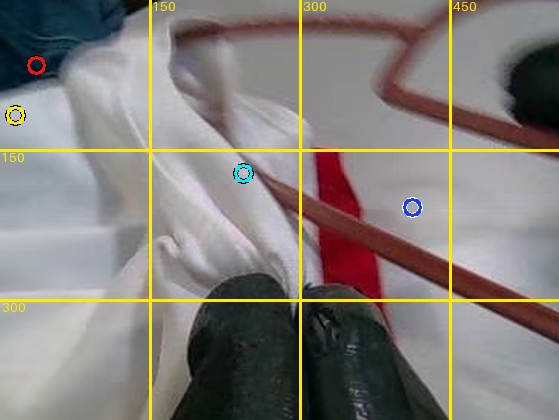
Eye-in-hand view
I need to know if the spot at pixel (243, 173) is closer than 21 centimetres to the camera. Yes.
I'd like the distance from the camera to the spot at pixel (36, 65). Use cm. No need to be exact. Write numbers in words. Thirty-two centimetres.
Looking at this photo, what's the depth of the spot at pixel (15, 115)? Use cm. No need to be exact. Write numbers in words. Twenty centimetres.
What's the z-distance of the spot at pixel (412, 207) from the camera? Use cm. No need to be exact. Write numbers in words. Thirty-two centimetres.
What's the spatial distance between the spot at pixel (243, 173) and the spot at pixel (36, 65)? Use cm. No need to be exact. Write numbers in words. Twenty-four centimetres.
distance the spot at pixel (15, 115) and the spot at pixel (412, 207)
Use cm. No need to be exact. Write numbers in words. Twenty centimetres.
